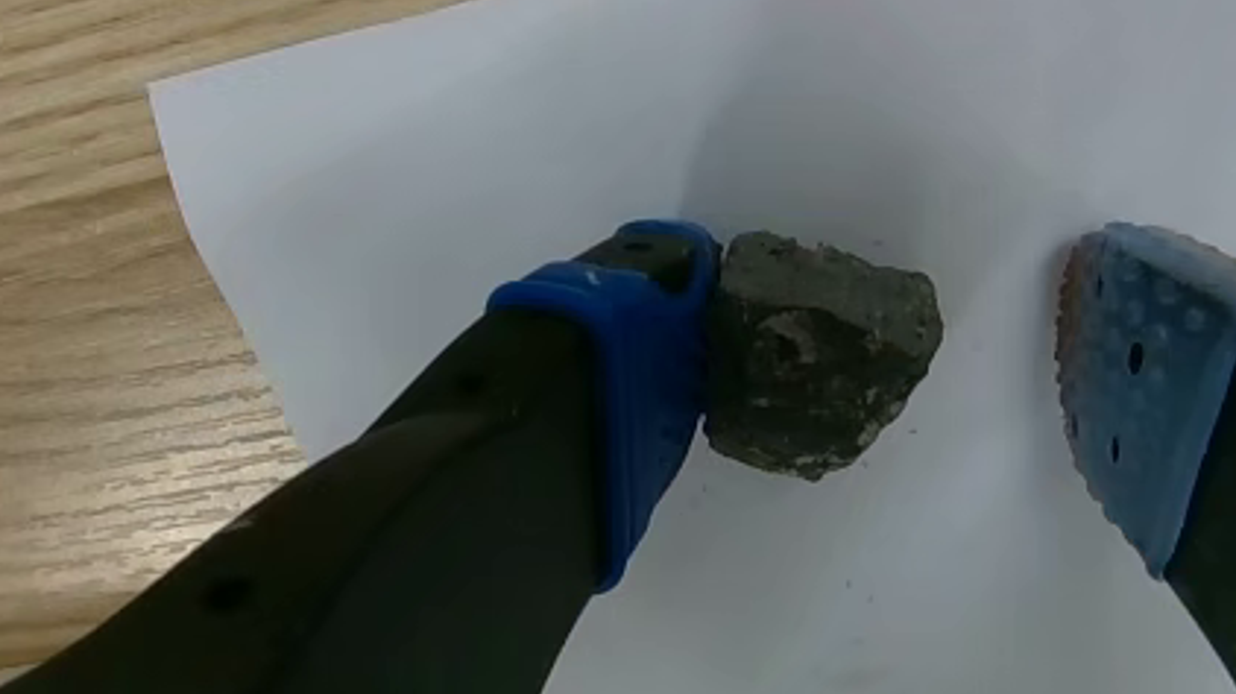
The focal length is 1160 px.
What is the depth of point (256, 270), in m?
0.121
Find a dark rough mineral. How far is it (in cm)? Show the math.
Pixel: (821, 338)
Opposite edges: (711, 333), (910, 392)
Span in pixels = √((910 - 711)² + (392 - 333)²) = 208 px
True span ≈ 2.2 cm
Distance from the camera = focal length · true span / span in pixels = 1160 · 2.2 / 208 = 12.3 cm
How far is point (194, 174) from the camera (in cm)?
11.8
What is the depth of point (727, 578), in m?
0.132
